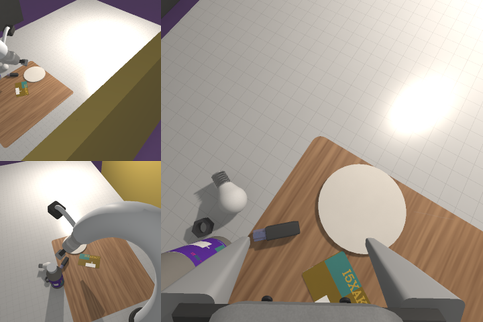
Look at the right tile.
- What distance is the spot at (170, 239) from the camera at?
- ~199mm
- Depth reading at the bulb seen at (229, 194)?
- ~188mm
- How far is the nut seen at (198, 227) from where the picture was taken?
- ~201mm
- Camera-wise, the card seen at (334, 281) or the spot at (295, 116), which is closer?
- the card seen at (334, 281)
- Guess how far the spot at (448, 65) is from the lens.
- ~286mm
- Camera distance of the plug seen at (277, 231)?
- ~199mm
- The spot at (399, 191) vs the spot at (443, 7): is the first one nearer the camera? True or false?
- true
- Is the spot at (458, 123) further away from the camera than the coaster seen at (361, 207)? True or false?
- true
